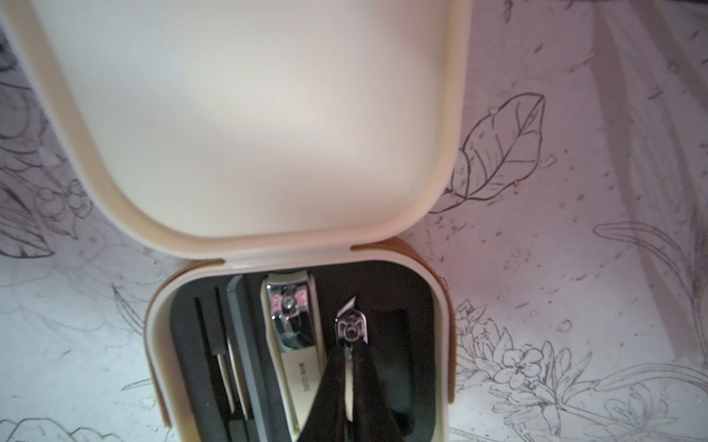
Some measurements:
### Would the part of the cream case at (156, 328) be in the half of this photo touching the neighbouring image if the neighbour went on the right?
no

### Does dragging the cream case at (156, 328) rightward take it away from the middle of the image?
no

